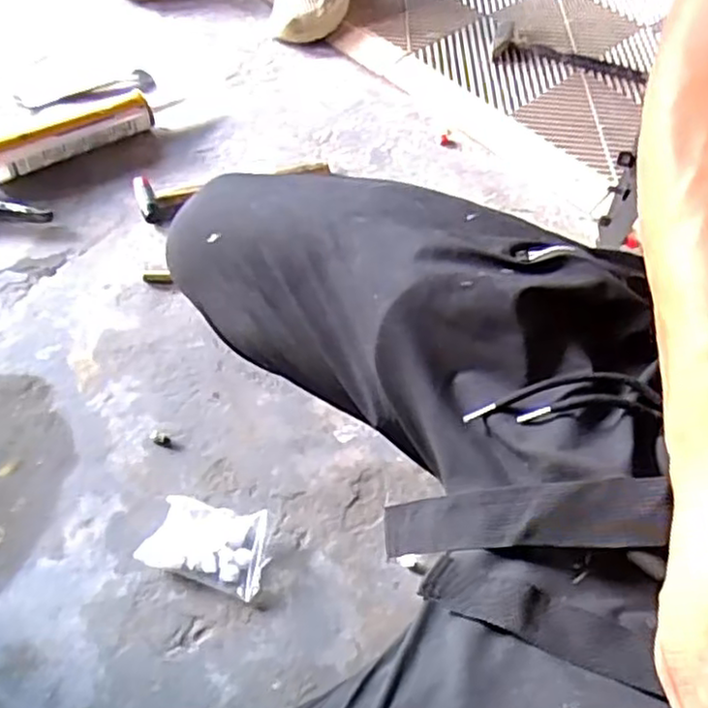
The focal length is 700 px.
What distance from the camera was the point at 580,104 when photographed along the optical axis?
102.9 centimetres

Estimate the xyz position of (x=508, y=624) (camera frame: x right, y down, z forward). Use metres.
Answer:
(0.073, 0.126, 0.331)

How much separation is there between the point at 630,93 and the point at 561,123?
0.453ft

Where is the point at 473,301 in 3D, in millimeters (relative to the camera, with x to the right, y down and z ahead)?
(70, -31, 412)

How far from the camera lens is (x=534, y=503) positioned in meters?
0.359

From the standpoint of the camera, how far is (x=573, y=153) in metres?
0.964

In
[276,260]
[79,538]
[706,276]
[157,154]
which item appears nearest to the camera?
[706,276]

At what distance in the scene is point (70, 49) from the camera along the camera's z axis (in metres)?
1.057

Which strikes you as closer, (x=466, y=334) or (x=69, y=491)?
(x=466, y=334)

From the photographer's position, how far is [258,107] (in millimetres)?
991

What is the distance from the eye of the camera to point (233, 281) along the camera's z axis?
501 mm

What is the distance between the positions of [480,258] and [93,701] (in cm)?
44.7

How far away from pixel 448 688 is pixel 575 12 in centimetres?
119.6

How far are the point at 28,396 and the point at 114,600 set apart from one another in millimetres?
231

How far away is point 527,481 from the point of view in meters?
0.377

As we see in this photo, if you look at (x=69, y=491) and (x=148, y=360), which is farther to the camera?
(x=148, y=360)

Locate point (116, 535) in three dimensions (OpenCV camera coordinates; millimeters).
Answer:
(-213, 162, 625)

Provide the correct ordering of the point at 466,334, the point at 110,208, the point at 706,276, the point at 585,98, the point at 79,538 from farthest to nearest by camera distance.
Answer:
1. the point at 585,98
2. the point at 110,208
3. the point at 79,538
4. the point at 466,334
5. the point at 706,276

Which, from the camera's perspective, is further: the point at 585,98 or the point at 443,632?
the point at 585,98

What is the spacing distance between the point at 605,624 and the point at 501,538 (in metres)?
0.062

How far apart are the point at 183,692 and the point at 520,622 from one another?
33.8cm

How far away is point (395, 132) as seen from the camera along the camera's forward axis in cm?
97.5

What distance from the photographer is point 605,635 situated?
13.02 inches
